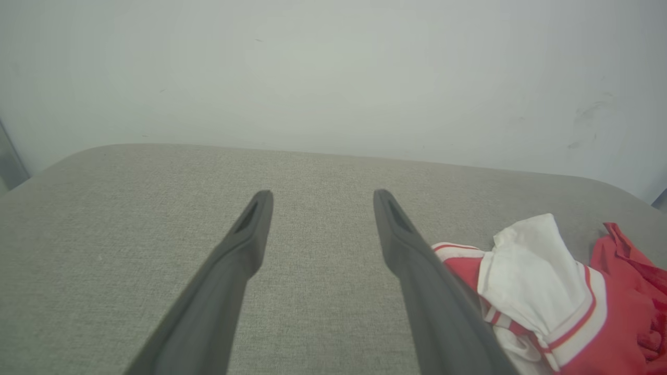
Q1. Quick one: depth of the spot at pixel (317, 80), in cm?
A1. 55.1 centimeters.

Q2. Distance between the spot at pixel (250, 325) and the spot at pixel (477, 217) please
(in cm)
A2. 29.4 centimeters.

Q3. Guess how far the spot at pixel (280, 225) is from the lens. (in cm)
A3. 27.9 centimeters.

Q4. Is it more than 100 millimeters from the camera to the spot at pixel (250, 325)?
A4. Yep.

